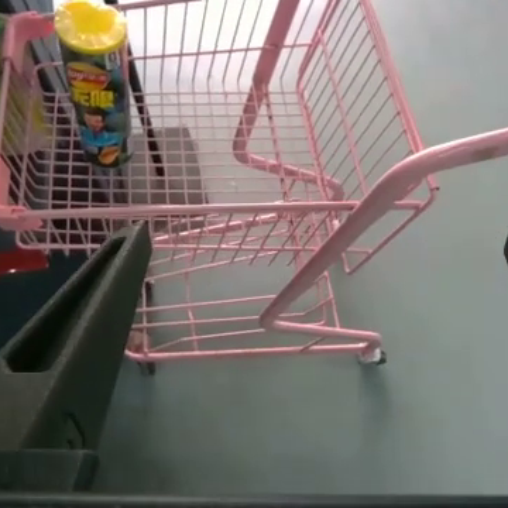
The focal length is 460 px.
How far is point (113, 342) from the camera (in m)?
0.091
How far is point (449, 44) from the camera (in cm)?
171.9
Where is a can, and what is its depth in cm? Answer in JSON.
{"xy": [89, 23], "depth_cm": 47.0}
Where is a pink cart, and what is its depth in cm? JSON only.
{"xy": [218, 191], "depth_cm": 132.8}
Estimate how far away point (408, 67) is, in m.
1.644
